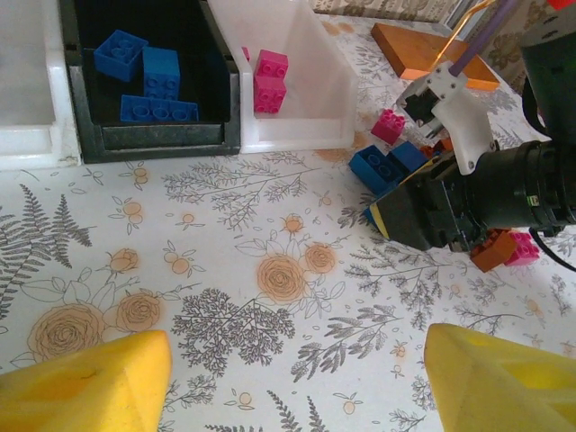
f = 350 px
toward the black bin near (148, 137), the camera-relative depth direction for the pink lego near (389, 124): closer
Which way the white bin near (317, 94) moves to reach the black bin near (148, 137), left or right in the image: left.
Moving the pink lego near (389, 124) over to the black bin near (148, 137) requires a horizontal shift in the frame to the left.
